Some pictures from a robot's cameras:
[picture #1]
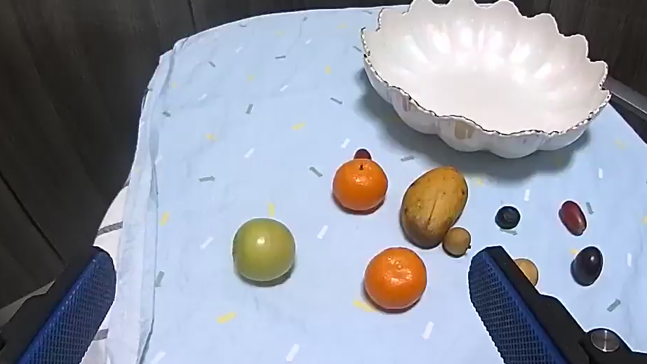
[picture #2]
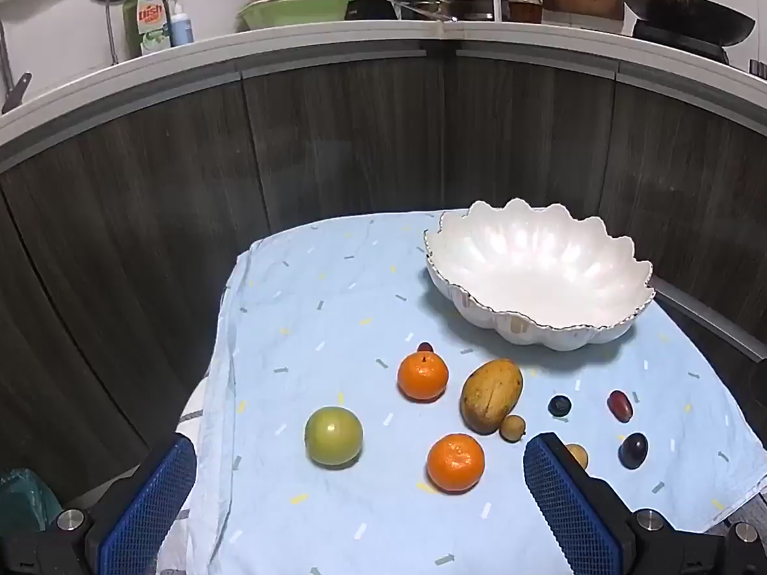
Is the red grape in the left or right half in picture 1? right
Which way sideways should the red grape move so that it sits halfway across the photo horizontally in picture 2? left
